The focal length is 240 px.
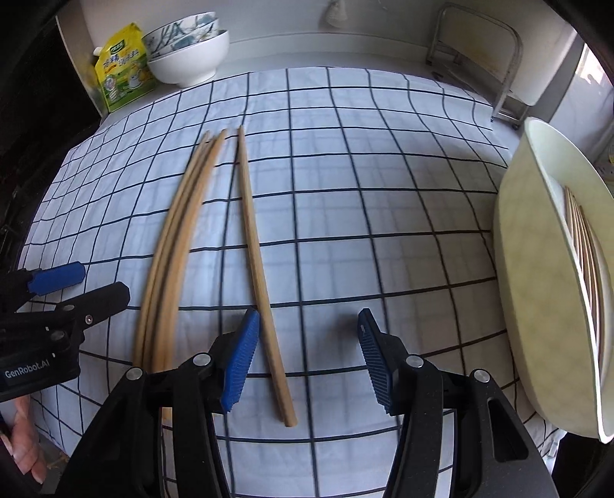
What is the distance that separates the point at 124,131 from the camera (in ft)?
0.702

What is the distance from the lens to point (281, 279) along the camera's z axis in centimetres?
13.5

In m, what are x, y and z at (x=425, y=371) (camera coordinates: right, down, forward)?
(0.041, 0.038, 0.068)

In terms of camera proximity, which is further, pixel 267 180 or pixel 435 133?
pixel 435 133

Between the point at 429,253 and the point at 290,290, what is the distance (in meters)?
0.092

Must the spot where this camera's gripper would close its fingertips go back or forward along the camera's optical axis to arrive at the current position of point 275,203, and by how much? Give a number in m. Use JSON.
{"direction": "forward", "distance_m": 0.028}

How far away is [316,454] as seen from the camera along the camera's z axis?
0.094 metres

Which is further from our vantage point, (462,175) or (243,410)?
(462,175)

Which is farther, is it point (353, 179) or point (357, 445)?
point (353, 179)

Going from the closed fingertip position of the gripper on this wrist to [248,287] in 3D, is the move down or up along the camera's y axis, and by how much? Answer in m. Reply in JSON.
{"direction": "up", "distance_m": 0.022}

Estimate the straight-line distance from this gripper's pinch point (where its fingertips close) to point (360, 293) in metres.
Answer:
0.034

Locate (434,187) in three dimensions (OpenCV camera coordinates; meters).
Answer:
(0.100, -0.059, 0.162)

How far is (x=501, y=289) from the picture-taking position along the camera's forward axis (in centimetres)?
11.5

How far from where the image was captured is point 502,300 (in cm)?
11.4

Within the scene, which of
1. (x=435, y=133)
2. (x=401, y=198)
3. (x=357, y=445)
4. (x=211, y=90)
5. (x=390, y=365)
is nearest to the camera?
(x=390, y=365)

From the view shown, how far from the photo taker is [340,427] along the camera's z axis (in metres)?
0.101

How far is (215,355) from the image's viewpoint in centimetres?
8.1

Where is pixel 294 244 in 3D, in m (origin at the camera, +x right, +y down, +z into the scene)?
(-0.008, -0.011, 0.144)

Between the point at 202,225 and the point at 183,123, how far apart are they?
15.8 centimetres

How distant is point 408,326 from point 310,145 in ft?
0.510

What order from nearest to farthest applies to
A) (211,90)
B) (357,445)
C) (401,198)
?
(357,445)
(401,198)
(211,90)

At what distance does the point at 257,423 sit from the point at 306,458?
3.3cm

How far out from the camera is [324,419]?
104 mm

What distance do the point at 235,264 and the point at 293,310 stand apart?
4.5 centimetres

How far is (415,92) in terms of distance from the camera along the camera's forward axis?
0.205 meters

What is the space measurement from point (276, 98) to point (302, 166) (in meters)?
0.118

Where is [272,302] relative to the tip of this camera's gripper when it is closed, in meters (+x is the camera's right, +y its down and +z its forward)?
(-0.021, -0.014, 0.001)
